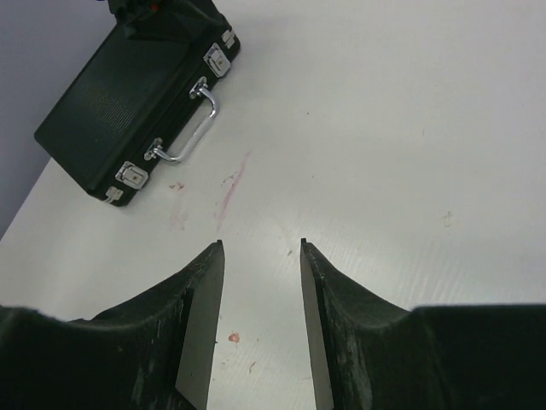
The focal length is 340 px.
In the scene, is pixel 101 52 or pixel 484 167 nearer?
pixel 484 167

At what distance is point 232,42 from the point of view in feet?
1.538

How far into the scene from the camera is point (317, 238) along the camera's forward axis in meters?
0.354

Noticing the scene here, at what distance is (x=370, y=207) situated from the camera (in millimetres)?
343

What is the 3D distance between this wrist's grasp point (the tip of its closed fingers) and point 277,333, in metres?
0.217

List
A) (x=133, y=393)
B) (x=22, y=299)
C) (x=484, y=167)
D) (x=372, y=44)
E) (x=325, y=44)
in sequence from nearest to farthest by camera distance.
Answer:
1. (x=133, y=393)
2. (x=484, y=167)
3. (x=372, y=44)
4. (x=325, y=44)
5. (x=22, y=299)

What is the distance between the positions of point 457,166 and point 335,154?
0.124 metres

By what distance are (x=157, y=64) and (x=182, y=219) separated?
0.218 m

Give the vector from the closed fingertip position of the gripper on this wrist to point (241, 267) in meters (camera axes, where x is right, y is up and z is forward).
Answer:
(-0.032, -0.049, 0.227)

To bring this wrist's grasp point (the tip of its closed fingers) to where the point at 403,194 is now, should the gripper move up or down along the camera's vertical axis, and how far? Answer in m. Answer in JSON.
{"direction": "up", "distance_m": 0.032}

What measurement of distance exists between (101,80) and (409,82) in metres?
0.430

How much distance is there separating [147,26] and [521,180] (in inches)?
17.05

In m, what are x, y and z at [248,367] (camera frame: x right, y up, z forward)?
(-0.027, -0.162, 0.337)

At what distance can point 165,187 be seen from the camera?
18.19 inches

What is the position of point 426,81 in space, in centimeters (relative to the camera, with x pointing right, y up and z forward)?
(16.5, 13.7, 36.5)

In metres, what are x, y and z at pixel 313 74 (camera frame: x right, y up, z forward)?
(0.049, 0.169, 0.428)

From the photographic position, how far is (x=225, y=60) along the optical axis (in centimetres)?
47.0

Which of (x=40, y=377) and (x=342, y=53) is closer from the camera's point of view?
(x=40, y=377)

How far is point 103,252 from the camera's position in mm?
467

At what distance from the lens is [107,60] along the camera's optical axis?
1.665 ft

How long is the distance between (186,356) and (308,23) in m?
0.480

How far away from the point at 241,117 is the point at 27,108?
1.359 feet

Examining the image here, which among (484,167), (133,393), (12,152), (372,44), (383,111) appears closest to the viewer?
(133,393)

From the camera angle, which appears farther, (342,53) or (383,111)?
(342,53)

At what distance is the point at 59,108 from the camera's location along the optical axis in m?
0.513

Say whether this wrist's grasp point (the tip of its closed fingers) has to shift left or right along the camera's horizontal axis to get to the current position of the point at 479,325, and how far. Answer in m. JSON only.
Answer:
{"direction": "right", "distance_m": 0.026}

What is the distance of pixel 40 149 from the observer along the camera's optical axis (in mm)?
619
